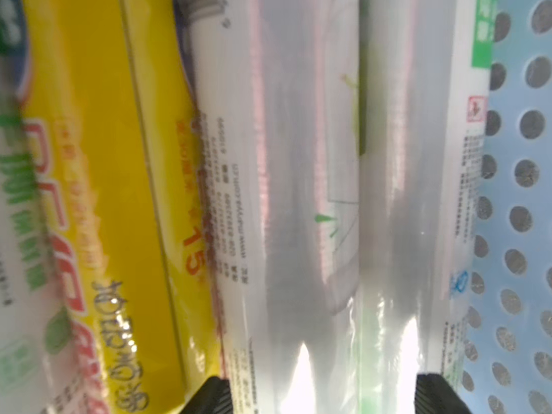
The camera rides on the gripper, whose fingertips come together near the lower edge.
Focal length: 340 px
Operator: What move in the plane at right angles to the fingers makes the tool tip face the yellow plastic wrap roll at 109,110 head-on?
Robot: Roughly 0.048 meters left and 0.071 meters up.
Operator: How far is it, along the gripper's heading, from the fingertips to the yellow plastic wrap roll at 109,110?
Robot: Something like 0.016 meters.
